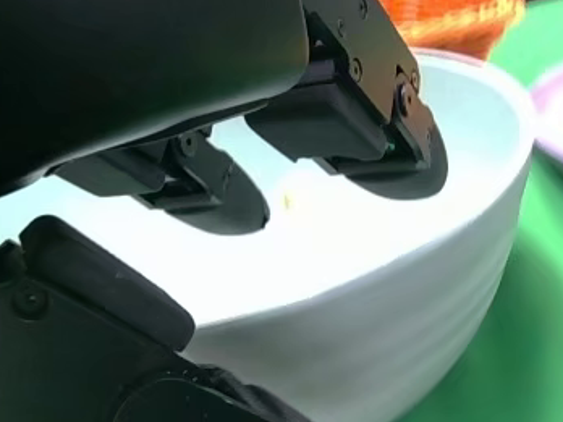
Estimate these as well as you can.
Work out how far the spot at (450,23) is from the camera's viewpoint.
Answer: That's 34.3 centimeters.
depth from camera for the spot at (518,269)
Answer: It's 28.0 centimeters away.
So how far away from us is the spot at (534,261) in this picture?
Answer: About 28.3 centimeters.
